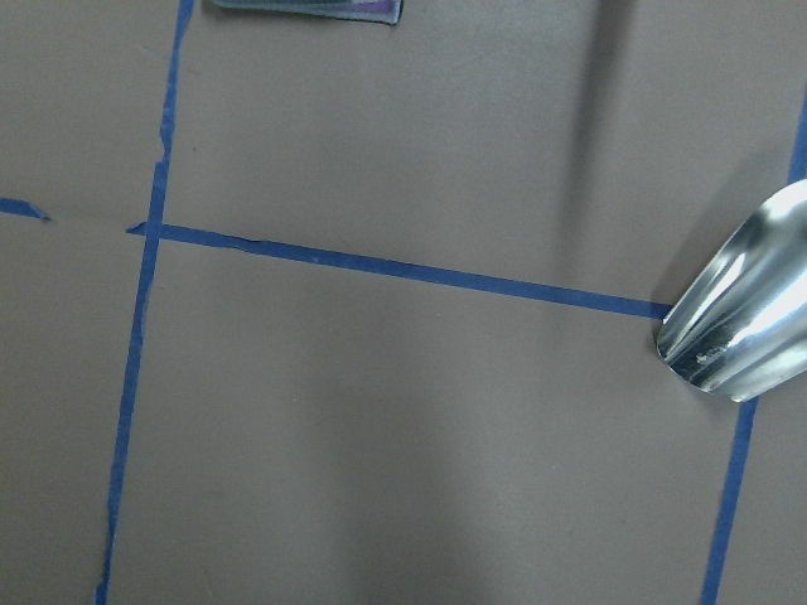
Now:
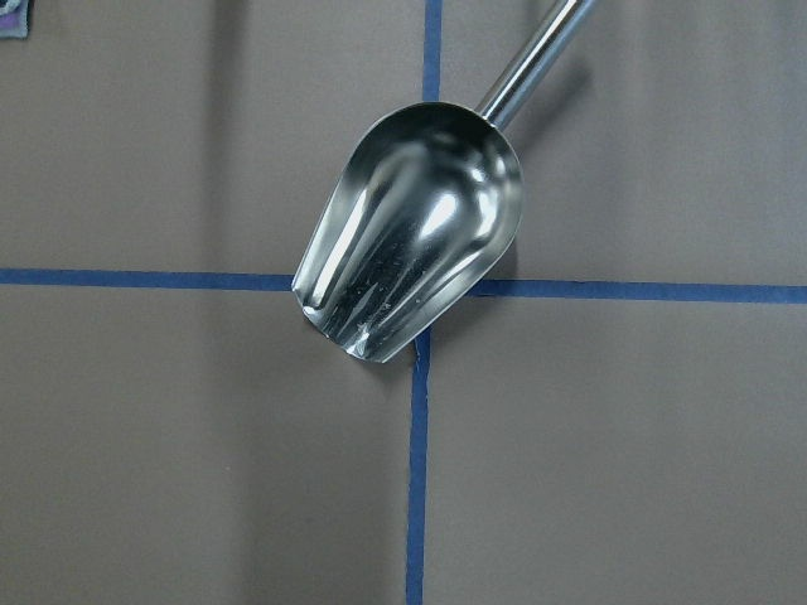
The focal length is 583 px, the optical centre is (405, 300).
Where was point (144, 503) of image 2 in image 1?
[470, 486]
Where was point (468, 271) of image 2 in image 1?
out of view
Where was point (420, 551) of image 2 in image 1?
[721, 562]
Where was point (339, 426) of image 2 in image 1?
[663, 445]
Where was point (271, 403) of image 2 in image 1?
[602, 416]
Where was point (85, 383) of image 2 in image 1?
[425, 372]
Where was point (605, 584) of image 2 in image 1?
out of view
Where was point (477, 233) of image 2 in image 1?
out of view
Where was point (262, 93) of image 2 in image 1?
[634, 118]
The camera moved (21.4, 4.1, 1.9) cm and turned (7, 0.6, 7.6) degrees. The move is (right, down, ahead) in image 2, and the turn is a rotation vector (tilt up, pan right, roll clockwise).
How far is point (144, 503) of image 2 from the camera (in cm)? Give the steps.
In image 1: (470, 486)
Lens distortion: small
Without the rotation = (470, 486) rotated by (-7, -0.6, -7.6) degrees = (497, 557)
Disparity in x = 497 - 144 = 353 px
Pixels from centre = 497 - 405 = 92 px
Depth = (focal length * move right - pixels from centre * move ahead) / disparity = (583 * 21.4 - 92 * 1.9) / 353 = (12476.2 - 174.8) / 353 = 12301.4 / 353 = 34.8 cm
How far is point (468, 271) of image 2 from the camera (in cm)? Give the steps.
In image 1: out of view, so can't triangulate
Depth: about 31.5 cm
